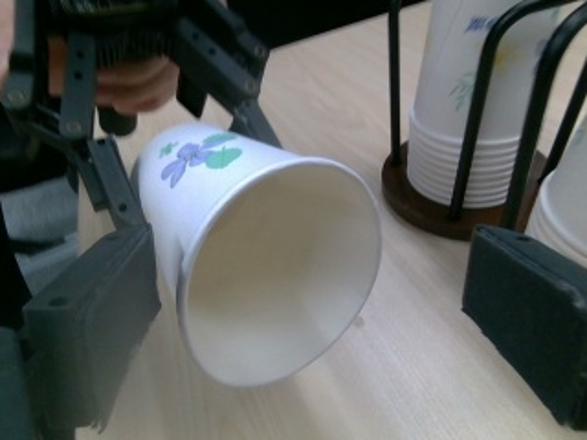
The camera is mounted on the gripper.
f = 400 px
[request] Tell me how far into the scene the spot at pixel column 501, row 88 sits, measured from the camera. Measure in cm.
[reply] About 19.5 cm.
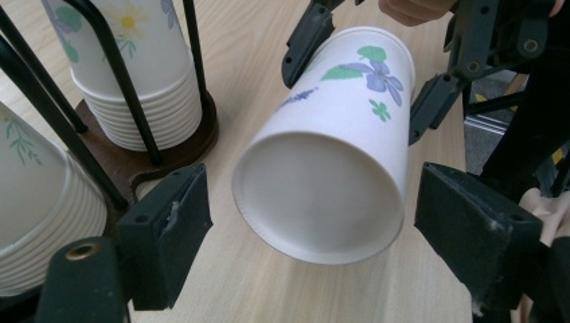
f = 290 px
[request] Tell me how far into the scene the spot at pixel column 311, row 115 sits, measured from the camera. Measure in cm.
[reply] About 8.2 cm.
